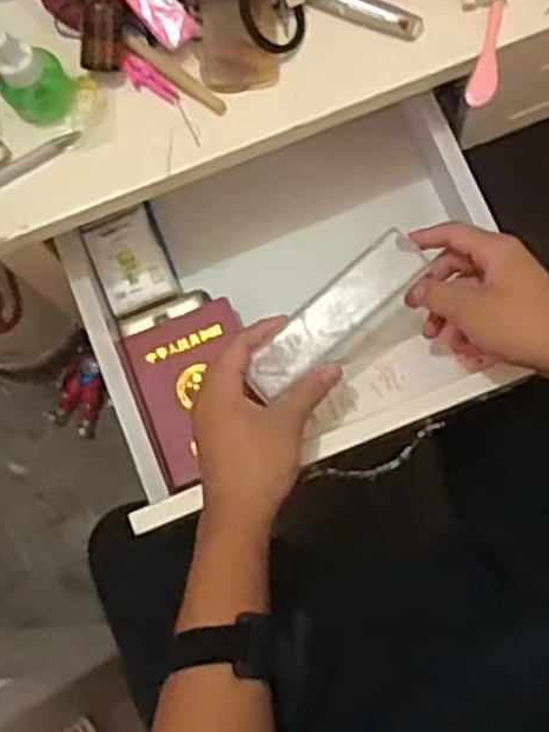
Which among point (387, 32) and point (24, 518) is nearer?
point (387, 32)

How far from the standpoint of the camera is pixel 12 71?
54.7 cm

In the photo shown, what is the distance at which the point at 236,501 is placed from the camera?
526 millimetres

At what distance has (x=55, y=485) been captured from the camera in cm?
128.8

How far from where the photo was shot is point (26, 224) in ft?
1.925

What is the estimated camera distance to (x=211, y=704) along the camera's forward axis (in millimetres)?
458

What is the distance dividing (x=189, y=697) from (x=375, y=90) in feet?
1.351

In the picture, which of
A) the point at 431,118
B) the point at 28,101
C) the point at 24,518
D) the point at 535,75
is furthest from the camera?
the point at 24,518

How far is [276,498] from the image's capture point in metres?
0.536

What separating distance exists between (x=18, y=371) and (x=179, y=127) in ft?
2.543

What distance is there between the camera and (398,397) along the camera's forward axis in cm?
63.4

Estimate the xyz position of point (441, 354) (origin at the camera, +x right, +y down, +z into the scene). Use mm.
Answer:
(125, -9, 639)

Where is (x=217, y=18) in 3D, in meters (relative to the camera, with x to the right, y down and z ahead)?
(-0.039, -0.241, 0.590)

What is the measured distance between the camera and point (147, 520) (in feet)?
1.979

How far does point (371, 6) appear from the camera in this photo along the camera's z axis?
589mm

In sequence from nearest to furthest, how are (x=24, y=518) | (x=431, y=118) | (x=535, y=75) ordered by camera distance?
1. (x=431, y=118)
2. (x=535, y=75)
3. (x=24, y=518)

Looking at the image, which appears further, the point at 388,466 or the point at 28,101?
the point at 388,466

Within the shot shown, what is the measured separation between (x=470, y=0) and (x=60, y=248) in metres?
0.348

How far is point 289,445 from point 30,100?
0.291 m

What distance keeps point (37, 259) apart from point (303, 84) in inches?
10.92

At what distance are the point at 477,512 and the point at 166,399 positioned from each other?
254 mm

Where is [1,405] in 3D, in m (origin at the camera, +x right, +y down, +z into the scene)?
(-0.397, 0.057, 1.277)

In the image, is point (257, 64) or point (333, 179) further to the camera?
point (333, 179)
